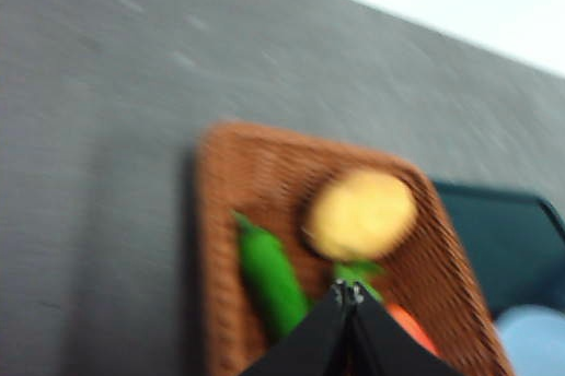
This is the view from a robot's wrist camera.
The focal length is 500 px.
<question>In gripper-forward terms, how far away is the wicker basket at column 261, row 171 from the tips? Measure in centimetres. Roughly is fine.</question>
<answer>25 cm</answer>
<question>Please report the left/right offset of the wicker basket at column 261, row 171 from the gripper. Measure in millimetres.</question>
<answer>66 mm left</answer>
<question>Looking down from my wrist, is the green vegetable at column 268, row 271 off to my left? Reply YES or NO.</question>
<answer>YES</answer>
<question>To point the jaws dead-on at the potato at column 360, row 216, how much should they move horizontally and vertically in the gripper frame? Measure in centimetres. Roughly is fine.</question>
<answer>1 cm right, then 6 cm down</answer>
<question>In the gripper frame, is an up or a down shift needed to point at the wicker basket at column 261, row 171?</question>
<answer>down</answer>
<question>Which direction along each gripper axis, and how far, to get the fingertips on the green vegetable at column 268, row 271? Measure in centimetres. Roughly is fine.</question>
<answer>5 cm left, then 8 cm down, then 17 cm forward</answer>
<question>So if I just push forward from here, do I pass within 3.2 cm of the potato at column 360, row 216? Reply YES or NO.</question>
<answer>NO</answer>
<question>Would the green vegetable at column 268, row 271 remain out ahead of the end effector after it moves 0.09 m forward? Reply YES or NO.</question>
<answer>YES</answer>
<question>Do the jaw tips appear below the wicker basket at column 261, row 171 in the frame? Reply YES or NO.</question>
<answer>YES</answer>
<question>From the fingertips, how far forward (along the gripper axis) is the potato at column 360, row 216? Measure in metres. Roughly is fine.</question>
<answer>0.21 m</answer>
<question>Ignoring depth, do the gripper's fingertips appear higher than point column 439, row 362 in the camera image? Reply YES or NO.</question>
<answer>YES</answer>
